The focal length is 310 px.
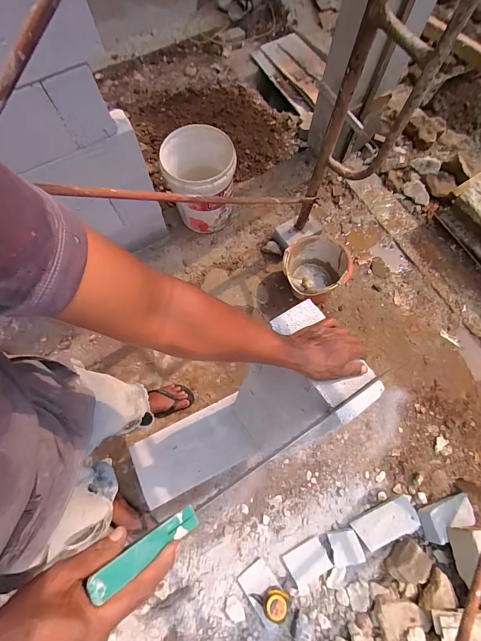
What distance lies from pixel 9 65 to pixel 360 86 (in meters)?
1.380

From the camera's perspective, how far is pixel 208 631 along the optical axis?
1.004 m

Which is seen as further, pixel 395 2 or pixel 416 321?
pixel 416 321

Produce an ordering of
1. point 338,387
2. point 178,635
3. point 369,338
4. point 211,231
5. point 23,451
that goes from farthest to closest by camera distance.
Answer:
point 211,231
point 369,338
point 178,635
point 338,387
point 23,451

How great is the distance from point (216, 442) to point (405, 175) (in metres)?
1.729

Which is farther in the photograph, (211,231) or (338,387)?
(211,231)

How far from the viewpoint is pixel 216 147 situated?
1.422 meters

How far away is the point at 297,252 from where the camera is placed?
1451 mm

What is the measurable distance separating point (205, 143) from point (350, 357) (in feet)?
4.351

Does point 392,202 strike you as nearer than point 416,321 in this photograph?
No

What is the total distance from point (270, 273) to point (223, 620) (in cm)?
135.8

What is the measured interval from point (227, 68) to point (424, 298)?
2053 mm

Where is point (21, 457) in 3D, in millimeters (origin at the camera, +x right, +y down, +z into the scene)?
(-228, 142, 326)

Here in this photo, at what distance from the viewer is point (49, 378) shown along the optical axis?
484mm

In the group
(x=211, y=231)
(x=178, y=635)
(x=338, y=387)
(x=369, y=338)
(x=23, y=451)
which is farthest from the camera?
(x=211, y=231)

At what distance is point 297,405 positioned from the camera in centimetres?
99.9

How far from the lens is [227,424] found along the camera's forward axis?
105.0 cm

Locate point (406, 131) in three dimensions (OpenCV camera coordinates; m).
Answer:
(0.997, -1.131, 1.878)

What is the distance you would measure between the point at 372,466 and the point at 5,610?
1.229m

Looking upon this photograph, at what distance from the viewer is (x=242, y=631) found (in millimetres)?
998

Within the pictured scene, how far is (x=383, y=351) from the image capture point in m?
1.402

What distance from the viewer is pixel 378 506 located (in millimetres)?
1139

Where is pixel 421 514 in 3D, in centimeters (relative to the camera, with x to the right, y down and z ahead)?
(65.9, 70.7, 114.2)
